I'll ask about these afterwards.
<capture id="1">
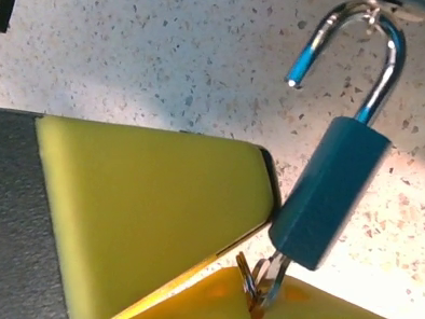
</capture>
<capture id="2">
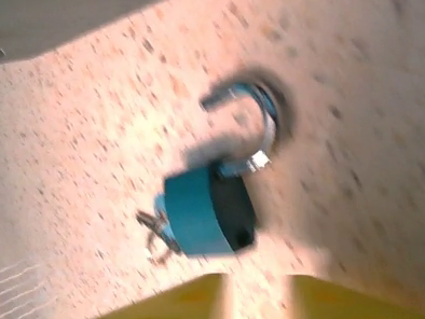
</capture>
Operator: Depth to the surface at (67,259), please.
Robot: 262 mm
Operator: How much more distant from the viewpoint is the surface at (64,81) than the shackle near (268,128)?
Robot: 89 mm
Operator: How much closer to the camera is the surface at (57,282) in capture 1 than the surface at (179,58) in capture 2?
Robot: 47 mm
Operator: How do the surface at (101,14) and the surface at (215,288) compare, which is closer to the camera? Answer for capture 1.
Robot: the surface at (215,288)
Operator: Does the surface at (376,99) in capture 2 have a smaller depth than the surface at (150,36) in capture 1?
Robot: yes
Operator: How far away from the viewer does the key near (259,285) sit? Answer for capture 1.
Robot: 82 mm
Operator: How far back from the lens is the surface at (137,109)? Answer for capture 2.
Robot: 140 mm
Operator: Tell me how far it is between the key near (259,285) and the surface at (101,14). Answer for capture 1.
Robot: 191 mm
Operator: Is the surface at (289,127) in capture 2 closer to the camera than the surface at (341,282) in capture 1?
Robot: yes
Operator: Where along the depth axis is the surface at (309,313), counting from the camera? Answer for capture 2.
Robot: 72 mm
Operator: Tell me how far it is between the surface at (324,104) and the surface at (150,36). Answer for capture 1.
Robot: 100 mm
